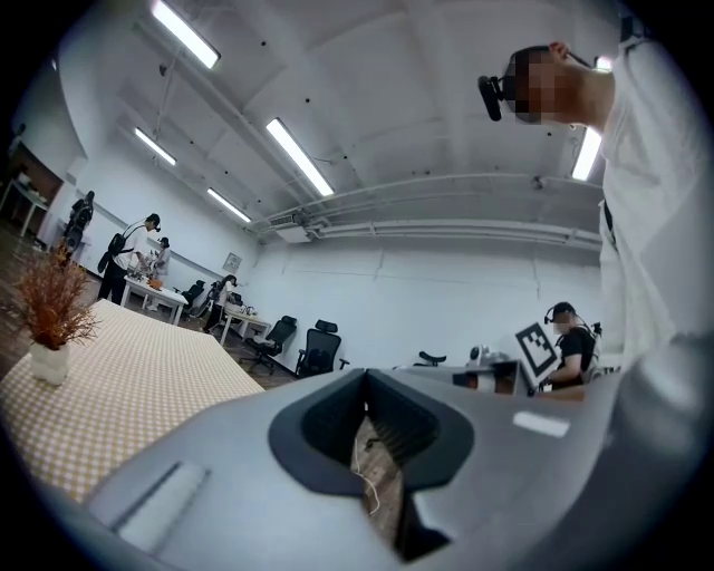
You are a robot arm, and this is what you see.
[request] The spot at (277,145) — depth?
[reply] About 7.1 feet
[request] depth from camera for the spot at (504,210)
[reply] About 7.4 feet
[request] Work out whether the spot at (270,284) or the spot at (428,269) is the more distant one.
[reply] The spot at (270,284)
[request] What is the range offset of the spot at (368,323) behind the spot at (449,308)?
[reply] About 1.3 feet
[request] Depth of the spot at (393,334) from the viewer?
[reply] About 7.5 feet
[request] In the actual world, the spot at (428,269) is how far from the spot at (393,334)?
[reply] About 3.6 feet
[request] Any idea how far the spot at (270,284) is from the spot at (449,308)?
[reply] About 12.9 feet
